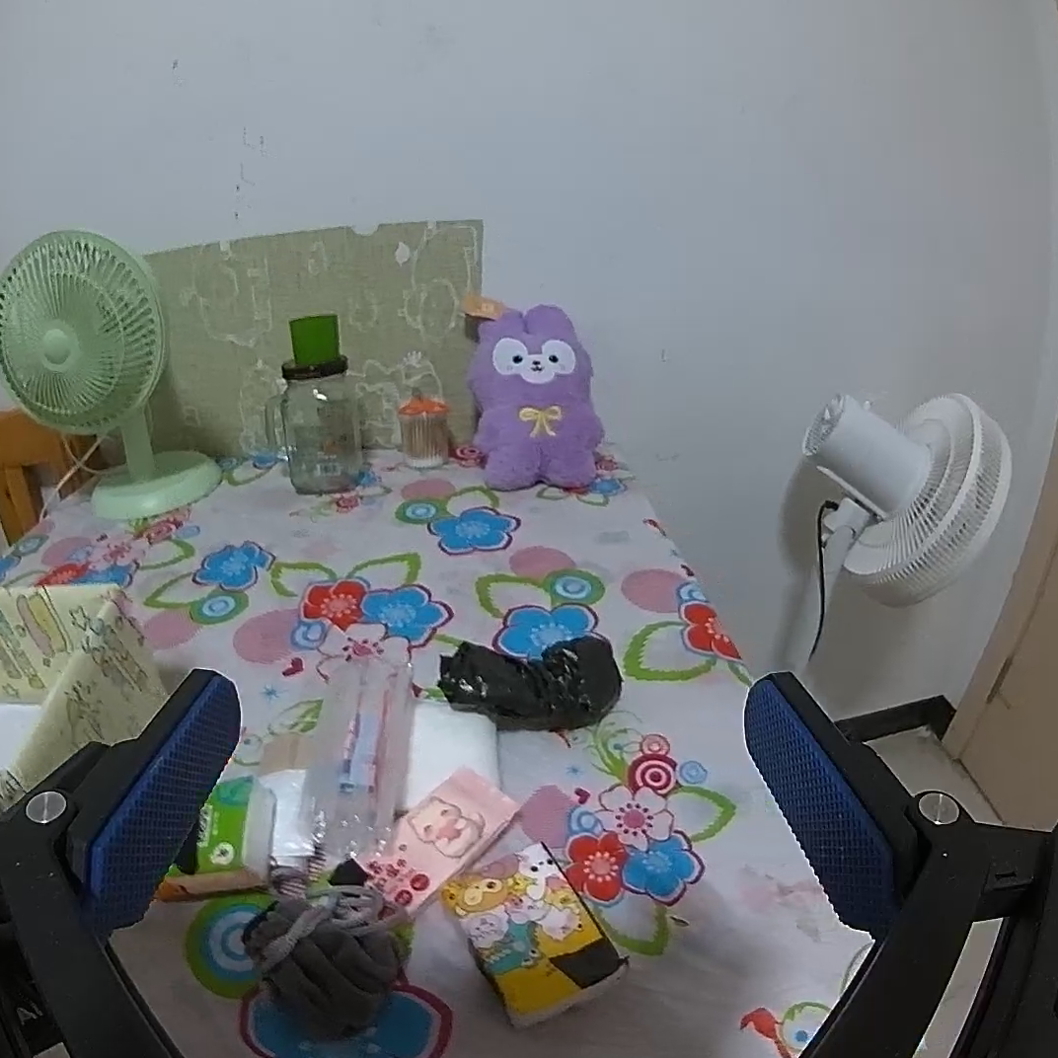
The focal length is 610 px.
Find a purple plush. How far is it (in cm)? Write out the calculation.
Position in the image: (536, 399)
Edges: (474, 405), (591, 395)
Apparent size = sqrt((591 - 474)^2 + (405 - 395)^2) = 117 px
Physical size: about 12.8 cm
Distance from the camera = focal length * physical size / apparent size = 610 * 12.8 / 117 = 66.7 cm
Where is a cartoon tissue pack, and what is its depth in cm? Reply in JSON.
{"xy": [536, 931], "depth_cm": 19.5}
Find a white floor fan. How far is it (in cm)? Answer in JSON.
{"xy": [905, 498], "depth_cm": 61.6}
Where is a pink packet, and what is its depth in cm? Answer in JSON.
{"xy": [453, 838], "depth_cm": 24.6}
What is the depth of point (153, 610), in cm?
43.7
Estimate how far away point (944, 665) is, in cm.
102.7
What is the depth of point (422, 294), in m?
0.701
